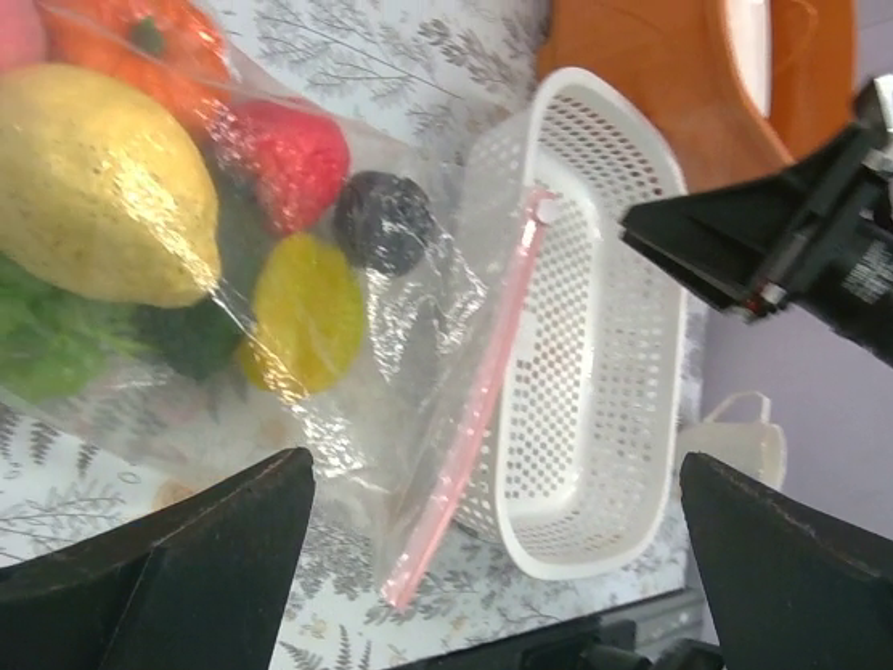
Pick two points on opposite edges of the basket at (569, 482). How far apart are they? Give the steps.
Real span ≈ 34.9 cm
Opposite edges: (563, 578), (586, 72)
Span in pixels = sqrt((586 - 563)^2 + (578 - 72)^2) = 507 px
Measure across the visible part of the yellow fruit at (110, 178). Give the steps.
Real span ≈ 7.6 cm
Opposite edges: (110, 77), (110, 301)
Span in pixels = 301 - 77 = 224 px
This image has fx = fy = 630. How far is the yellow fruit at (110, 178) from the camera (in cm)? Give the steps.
Distance = focal length * real span / span in pixels = 630 * 7.6 / 224 = 21.4 cm
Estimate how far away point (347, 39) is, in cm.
38.7
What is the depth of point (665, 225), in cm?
33.9
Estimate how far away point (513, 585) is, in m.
0.53
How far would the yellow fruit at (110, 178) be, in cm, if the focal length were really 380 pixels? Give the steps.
Distance = focal length * real span / span in pixels = 380 * 7.6 / 224 = 12.9 cm
